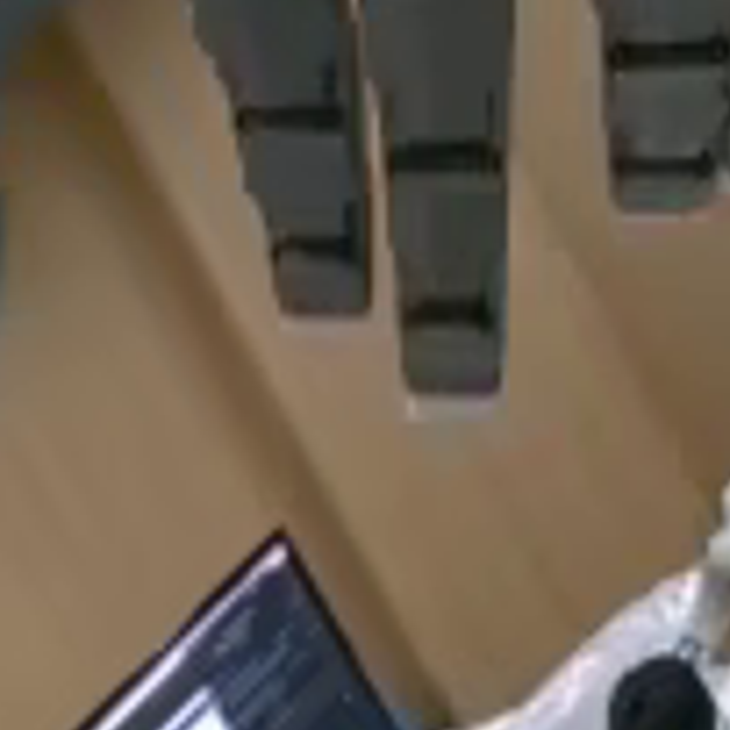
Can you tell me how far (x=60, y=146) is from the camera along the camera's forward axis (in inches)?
113.47

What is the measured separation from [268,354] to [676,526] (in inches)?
46.22

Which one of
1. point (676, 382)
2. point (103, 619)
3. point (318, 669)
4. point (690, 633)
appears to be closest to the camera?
point (318, 669)

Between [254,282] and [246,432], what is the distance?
0.332 meters

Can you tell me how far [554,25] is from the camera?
3.282 m

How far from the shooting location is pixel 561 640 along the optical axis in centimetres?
258.9

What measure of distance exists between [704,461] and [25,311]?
2034 millimetres

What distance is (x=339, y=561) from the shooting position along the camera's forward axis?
272.1cm

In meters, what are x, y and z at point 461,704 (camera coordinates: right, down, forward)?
(0.253, 0.672, 2.515)

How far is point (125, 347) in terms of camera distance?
2.800 metres

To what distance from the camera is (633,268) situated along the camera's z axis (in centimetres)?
312.3

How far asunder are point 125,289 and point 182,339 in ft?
0.641

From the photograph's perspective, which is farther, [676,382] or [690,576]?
[676,382]

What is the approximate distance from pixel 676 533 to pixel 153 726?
2034 millimetres

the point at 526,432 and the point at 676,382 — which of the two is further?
the point at 676,382

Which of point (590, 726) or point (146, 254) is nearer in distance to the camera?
point (590, 726)

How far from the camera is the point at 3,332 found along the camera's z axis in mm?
2756

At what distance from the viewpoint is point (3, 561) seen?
261.6 cm

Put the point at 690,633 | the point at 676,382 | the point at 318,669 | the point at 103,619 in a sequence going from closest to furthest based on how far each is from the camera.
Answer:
1. the point at 318,669
2. the point at 690,633
3. the point at 103,619
4. the point at 676,382

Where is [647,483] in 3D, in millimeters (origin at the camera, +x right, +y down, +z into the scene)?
(781, 250, 2720)

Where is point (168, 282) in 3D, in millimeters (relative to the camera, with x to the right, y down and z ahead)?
(-566, -172, 2853)

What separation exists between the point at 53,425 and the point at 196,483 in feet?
1.356

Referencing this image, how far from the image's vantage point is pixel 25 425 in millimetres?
2710
